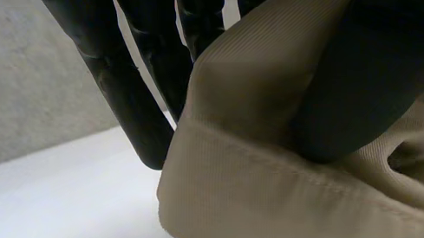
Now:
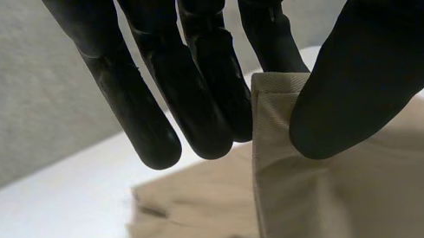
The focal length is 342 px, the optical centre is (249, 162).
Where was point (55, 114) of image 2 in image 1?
[62, 75]
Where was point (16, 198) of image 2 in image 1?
out of view
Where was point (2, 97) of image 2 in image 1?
out of view
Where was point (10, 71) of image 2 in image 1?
[5, 0]
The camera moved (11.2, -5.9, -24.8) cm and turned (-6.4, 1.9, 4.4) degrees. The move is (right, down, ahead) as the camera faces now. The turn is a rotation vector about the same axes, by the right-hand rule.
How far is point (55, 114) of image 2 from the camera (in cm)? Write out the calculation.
Match in image 1: (62, 75)
Lens distortion: small
Corrected for the turn = (62, 75) rotated by (6.4, -1.9, -4.4) degrees = (32, 47)
Parallax in y = 47 - 114 = -67 px
Pixels from centre = 47 - 162 = -115 px
Depth = (focal length * move down - pixels from centre * move ahead) / parallax = (342 * (-5.9) - (-115) * (-24.8)) / (-67) = (-2017.8 - 2852) / (-67) = -4869.8 / (-67) = 72.7 cm
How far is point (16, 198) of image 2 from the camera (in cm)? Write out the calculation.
Match in image 1: out of view, so can't triangulate
Depth ≈ 65.5 cm
